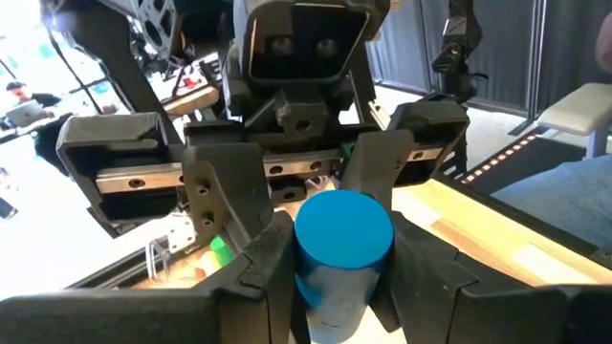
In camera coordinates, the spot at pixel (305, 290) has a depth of 3.9in.
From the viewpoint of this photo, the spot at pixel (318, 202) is 3.9in away.
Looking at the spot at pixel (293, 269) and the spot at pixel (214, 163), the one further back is the spot at pixel (214, 163).
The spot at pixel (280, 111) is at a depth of 5.3in.
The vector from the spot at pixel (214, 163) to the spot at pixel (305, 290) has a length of 2.2in.
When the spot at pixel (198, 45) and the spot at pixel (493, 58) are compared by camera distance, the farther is the spot at pixel (493, 58).
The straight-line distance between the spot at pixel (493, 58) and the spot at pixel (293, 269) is 90.2in.
